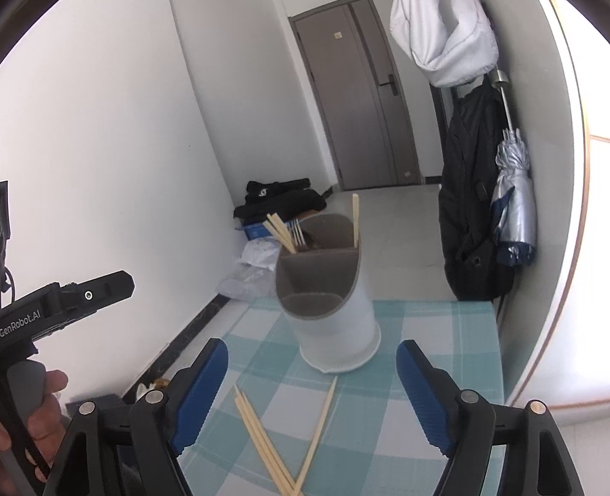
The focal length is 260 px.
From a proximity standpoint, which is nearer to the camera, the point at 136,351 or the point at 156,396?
the point at 156,396

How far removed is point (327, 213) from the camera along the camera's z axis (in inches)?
12.81

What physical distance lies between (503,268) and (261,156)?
64.81 inches

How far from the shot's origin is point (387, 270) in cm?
121.5

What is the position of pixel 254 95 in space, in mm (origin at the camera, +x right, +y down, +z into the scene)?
(-372, -1113, 1643)

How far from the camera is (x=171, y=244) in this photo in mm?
1101

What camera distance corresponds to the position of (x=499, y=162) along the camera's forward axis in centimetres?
33.2

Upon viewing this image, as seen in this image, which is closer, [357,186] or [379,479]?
[379,479]

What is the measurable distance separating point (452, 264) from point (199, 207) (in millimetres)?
1159

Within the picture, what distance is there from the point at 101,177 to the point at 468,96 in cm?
120.1

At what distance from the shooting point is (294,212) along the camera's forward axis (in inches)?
56.81

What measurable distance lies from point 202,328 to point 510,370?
4.139ft

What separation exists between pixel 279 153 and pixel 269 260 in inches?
38.77

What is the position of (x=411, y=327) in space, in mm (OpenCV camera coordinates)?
(152, 112, 340)

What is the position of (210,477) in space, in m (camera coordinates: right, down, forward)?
(-0.113, 0.258, 0.198)

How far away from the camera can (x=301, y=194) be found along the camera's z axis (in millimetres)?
1527

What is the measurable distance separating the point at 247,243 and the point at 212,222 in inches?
9.93

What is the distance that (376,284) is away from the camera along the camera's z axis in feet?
3.762

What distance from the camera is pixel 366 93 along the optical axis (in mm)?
2071

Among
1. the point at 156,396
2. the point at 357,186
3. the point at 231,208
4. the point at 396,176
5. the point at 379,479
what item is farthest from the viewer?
the point at 357,186

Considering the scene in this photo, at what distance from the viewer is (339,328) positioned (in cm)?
27.2

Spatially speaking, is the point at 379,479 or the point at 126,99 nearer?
the point at 379,479

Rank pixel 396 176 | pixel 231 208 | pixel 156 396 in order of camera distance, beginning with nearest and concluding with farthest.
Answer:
pixel 156 396 < pixel 231 208 < pixel 396 176
